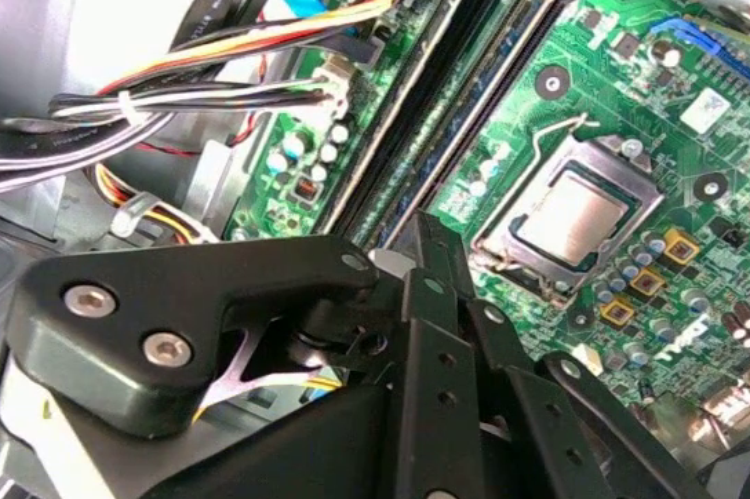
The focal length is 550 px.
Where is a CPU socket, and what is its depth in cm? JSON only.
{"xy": [572, 207], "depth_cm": 21.0}
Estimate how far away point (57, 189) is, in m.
0.183
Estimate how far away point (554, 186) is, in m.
0.207
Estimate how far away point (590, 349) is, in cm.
25.2
